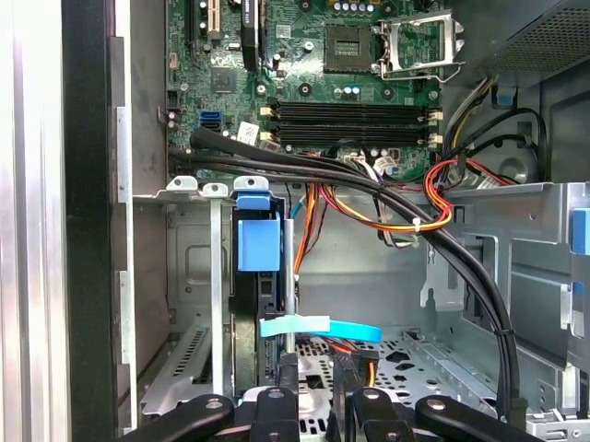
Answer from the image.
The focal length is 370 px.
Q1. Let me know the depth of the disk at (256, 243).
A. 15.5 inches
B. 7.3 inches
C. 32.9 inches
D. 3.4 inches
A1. B

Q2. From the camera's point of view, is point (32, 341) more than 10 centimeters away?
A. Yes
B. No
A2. A

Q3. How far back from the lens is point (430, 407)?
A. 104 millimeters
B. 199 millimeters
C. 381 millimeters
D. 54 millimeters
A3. A

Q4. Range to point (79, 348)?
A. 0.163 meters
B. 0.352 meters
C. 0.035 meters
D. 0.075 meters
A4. A

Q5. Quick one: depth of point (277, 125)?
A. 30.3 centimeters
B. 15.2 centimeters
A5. A

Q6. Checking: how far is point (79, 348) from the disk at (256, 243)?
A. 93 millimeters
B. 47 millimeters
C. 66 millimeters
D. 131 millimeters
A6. A

